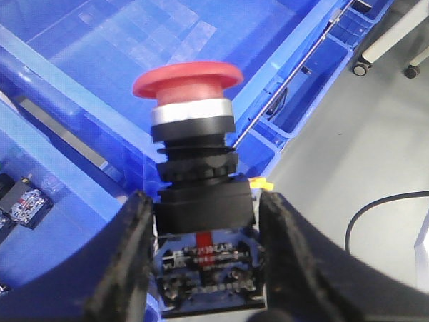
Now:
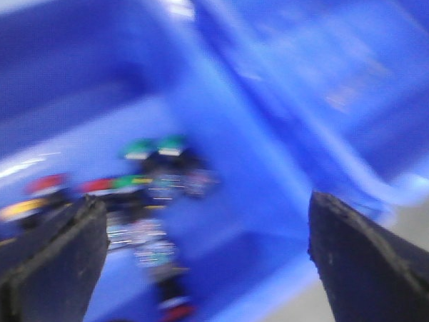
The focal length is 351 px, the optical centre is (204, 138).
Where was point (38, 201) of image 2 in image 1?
out of view
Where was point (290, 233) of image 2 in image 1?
hidden
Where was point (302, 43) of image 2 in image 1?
[121, 23]
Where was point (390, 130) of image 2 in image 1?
hidden
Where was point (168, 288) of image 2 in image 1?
out of view
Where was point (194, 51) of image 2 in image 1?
out of view
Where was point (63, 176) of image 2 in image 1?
out of view
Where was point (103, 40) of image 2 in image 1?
out of view
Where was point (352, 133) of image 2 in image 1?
hidden
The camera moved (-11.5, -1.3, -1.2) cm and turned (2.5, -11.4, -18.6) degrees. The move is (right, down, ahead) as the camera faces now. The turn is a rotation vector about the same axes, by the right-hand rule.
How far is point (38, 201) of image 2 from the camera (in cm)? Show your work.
Match in image 1: out of view, so can't triangulate
Estimated depth ≈ 36.9 cm
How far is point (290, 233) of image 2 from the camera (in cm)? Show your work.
Match in image 1: hidden, so can't triangulate
Estimated depth ≈ 31.8 cm
